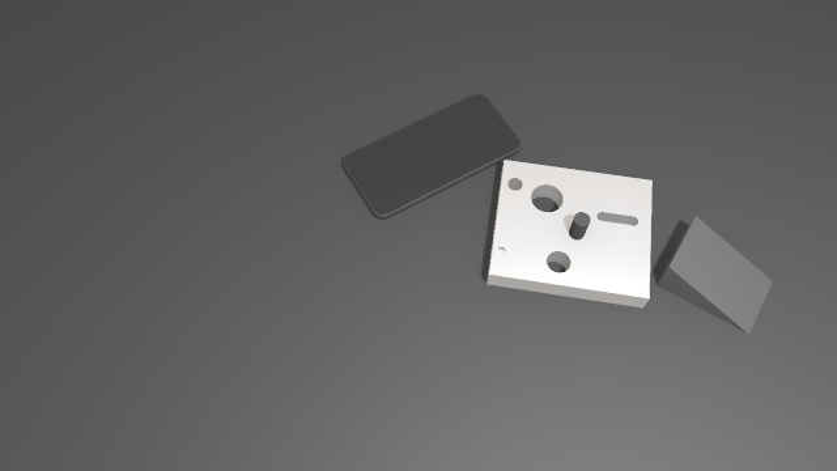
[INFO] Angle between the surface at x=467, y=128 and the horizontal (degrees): 0 deg
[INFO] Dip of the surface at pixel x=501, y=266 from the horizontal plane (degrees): 0 deg
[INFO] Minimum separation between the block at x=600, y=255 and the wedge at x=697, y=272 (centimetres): 1 centimeter
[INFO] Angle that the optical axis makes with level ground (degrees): 62 deg
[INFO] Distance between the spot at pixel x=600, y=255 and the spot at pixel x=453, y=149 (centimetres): 17 centimeters
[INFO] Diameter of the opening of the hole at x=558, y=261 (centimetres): 2 centimeters
